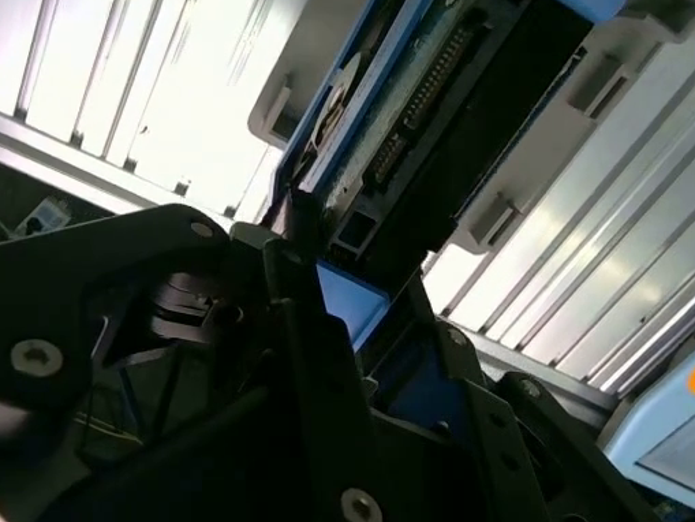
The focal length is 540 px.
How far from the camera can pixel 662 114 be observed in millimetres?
400

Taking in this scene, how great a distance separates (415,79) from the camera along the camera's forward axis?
115 mm

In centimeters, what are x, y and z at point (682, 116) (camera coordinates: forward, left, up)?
(40.2, -23.6, 10.2)

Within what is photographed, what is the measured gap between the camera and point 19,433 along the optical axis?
0.059m

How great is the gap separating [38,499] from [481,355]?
18.25 inches

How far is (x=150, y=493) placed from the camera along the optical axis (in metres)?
0.060

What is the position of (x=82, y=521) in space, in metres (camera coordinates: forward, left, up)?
(0.054, 0.028, -0.028)

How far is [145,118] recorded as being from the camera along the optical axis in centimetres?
37.4

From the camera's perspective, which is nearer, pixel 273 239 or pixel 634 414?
pixel 273 239

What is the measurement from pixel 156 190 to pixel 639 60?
1.132 feet

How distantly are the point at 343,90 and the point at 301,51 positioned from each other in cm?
19.3

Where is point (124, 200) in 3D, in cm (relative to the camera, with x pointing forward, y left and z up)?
(39.9, 16.8, 4.6)

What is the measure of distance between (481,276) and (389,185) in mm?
349

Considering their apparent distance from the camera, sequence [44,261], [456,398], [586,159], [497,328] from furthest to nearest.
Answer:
[497,328] → [586,159] → [456,398] → [44,261]

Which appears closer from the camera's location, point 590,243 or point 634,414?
point 590,243

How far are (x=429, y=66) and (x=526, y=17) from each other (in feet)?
0.064

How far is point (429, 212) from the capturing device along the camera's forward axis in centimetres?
12.1

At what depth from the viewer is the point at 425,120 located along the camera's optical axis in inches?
4.52

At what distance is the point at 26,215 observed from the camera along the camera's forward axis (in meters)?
1.249

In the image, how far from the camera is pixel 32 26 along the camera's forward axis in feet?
1.113

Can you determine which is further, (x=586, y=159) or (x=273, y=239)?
(x=586, y=159)

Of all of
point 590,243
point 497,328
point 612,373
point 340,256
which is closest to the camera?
point 340,256

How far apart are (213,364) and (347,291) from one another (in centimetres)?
3.3
